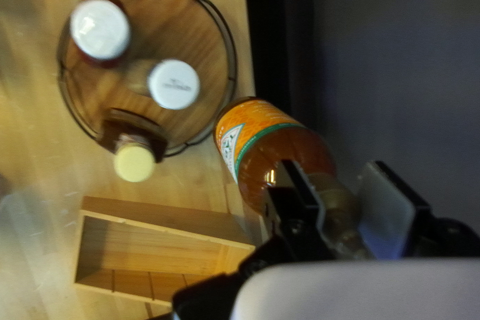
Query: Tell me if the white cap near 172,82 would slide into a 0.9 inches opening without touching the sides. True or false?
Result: false
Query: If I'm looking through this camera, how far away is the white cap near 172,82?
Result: It's 11.7 inches away.
